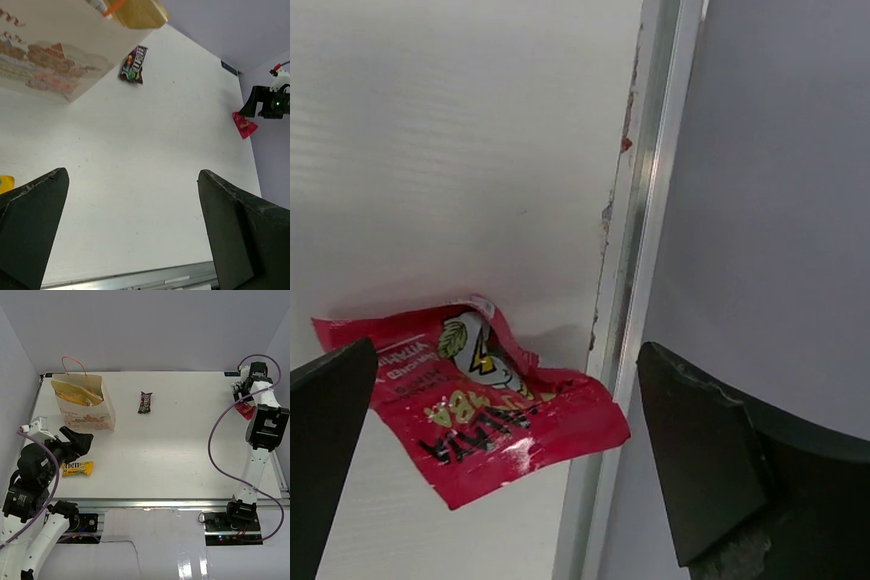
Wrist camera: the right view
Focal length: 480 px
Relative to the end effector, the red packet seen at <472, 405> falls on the left.
